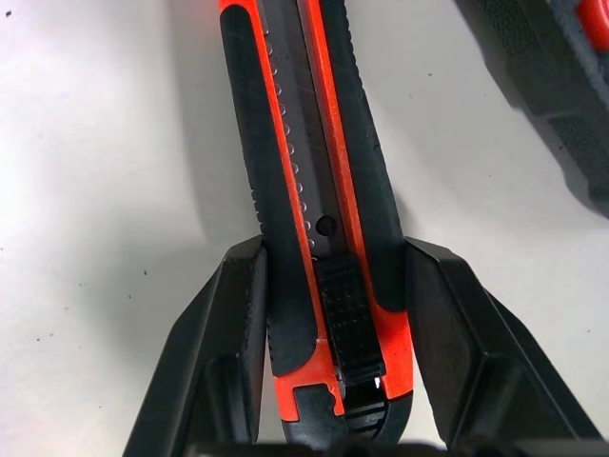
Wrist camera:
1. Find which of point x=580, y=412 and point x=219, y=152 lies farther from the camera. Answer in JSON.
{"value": "point x=219, y=152"}
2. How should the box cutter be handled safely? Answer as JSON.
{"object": "box cutter", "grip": "hold by the handle", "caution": "keep the blade retracted and avoid touching its edge"}
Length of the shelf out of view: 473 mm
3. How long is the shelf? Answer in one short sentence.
The shelf is 473 mm long.
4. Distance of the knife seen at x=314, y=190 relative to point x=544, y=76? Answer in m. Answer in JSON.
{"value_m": 0.069}
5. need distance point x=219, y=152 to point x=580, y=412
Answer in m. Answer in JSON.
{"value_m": 0.087}
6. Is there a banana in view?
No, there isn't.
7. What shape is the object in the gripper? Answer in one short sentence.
It is long and narrow, with a slight curve along its sides.
